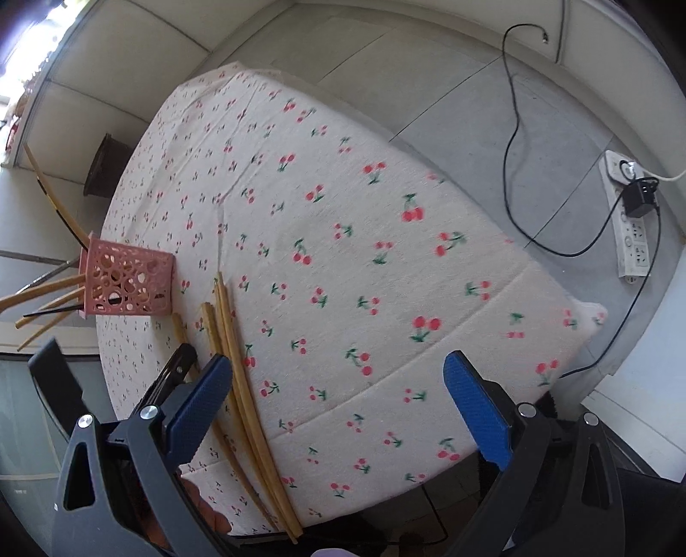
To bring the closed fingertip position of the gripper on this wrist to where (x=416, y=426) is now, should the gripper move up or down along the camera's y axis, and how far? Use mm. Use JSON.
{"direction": "down", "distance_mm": 44}

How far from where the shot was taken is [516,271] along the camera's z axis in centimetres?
11.5

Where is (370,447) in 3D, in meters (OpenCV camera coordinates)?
(0.020, 0.100, 0.139)

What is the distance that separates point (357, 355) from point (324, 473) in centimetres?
9.3

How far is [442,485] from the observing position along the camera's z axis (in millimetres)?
243

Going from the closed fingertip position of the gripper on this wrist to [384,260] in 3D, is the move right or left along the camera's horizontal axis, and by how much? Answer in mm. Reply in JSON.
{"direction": "right", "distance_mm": 25}

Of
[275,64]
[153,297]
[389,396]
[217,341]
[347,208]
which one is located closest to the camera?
[389,396]

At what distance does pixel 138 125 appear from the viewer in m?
0.737

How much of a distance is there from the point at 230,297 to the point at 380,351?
0.124 meters

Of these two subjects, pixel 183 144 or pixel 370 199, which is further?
pixel 183 144

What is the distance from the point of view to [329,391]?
0.154 meters

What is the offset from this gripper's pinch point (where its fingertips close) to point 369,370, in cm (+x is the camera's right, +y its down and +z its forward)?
(1.7, 1.3, 1.6)

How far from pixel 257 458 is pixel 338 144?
246 millimetres

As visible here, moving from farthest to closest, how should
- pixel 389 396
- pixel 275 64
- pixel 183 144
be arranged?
pixel 275 64 > pixel 183 144 > pixel 389 396

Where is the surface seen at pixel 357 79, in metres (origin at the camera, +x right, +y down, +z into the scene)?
(0.044, -0.467, 0.471)

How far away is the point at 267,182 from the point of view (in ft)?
0.629

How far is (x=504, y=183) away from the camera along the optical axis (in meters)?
0.337

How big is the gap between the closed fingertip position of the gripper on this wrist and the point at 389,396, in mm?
40

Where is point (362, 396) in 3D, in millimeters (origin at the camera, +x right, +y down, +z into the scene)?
(14, 67, 145)

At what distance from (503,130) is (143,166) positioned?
61.8 centimetres

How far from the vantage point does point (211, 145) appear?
0.239 metres

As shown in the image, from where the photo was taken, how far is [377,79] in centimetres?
45.0

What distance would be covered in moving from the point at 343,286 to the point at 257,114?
0.193 m

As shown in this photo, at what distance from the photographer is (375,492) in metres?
0.133

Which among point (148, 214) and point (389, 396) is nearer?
point (389, 396)

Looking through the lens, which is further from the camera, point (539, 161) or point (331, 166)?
point (539, 161)
